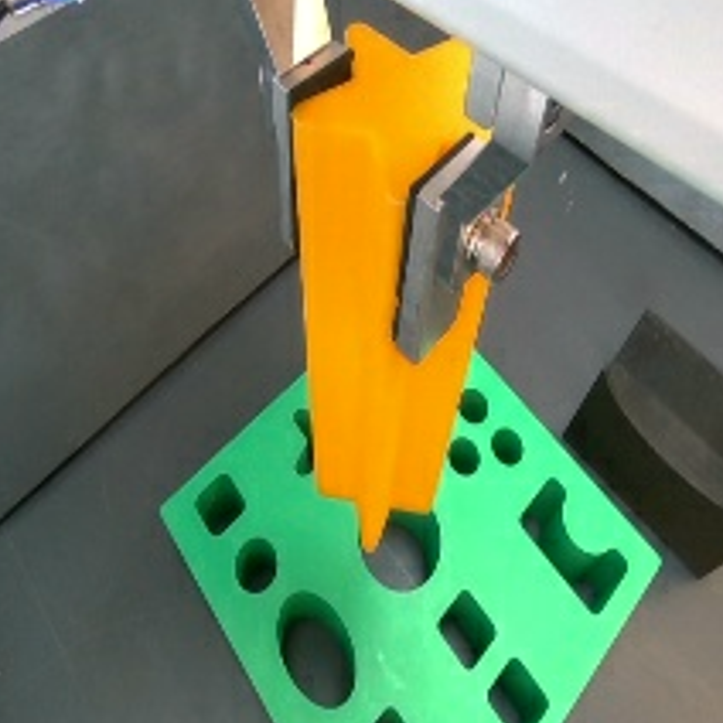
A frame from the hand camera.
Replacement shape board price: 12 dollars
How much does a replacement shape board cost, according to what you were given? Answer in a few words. 12 dollars
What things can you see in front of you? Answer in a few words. Orange star-shaped piece, green board with holes, dark block, gripper fingers, grey surfaces
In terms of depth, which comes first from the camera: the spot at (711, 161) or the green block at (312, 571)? The spot at (711, 161)
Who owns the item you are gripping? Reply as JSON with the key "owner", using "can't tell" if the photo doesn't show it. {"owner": "can't tell"}
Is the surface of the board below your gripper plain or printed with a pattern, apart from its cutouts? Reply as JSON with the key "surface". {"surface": "plain"}
